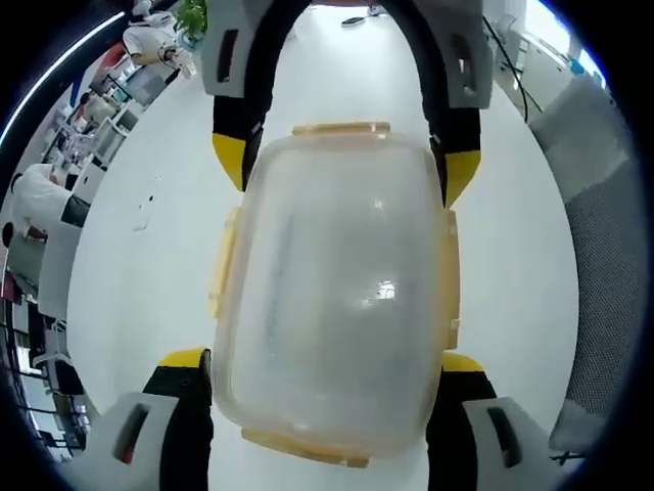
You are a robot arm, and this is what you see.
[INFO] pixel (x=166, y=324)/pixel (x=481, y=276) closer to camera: pixel (x=481, y=276)
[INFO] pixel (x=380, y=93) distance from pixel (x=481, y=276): 9.8 in
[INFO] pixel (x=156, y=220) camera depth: 9.6 in
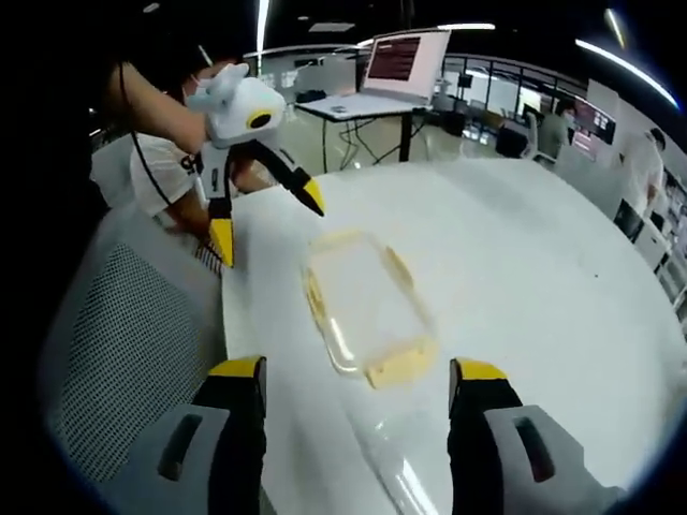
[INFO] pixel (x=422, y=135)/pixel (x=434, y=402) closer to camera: pixel (x=434, y=402)
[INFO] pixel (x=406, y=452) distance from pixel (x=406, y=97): 27.1 in
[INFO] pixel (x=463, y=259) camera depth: 11.4 in
